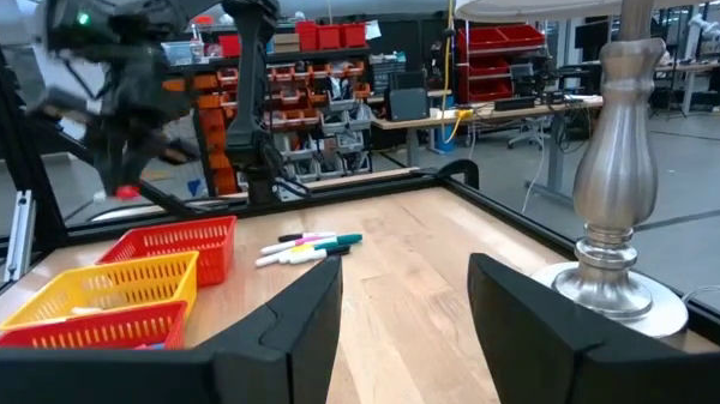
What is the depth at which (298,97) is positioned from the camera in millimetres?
2247

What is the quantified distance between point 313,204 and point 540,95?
238.8cm

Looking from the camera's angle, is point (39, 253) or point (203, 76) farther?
point (203, 76)

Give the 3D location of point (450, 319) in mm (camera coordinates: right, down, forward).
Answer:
(88, 114, 374)

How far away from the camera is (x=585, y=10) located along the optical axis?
0.271 m

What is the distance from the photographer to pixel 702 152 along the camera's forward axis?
3.683 m

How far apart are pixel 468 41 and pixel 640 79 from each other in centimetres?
440.8

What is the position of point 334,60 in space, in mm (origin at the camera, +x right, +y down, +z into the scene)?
(-146, -803, 2203)

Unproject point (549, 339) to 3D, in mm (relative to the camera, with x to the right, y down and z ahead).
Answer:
(32, 24, 66)

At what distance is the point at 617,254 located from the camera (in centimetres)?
30.2

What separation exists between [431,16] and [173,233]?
488.6 centimetres

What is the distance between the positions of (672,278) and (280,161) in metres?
2.014

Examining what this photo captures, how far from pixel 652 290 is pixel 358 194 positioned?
20.02 inches

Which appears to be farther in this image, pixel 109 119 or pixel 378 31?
pixel 378 31

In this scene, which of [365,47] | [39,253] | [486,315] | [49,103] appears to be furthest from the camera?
[365,47]

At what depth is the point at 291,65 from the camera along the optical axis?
2.175 metres

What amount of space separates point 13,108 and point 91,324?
1.492ft

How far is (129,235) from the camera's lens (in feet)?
1.738

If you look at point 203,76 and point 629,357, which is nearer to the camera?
point 629,357

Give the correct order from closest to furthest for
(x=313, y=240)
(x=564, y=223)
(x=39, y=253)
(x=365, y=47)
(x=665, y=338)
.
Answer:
(x=665, y=338) → (x=313, y=240) → (x=39, y=253) → (x=365, y=47) → (x=564, y=223)

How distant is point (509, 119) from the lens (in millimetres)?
2486

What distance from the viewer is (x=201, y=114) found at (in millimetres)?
2582

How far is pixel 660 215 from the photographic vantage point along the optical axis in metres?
2.466
